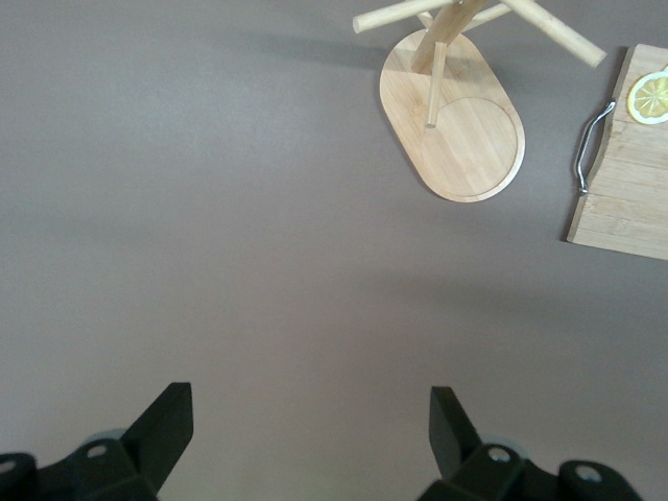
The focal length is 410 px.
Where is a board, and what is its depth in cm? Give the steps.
Pixel: (467, 159)
Edges: (401, 144), (501, 87)
Size in pixels = sqrt((501 - 401)^2 + (144 - 87)^2) = 115 px
True size: about 13.7 cm
Distance from the camera = focal length * true size / size in pixels = 410 * 13.7 / 115 = 48.8 cm
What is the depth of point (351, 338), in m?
0.578
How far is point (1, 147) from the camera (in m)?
0.532
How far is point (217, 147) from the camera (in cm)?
52.4
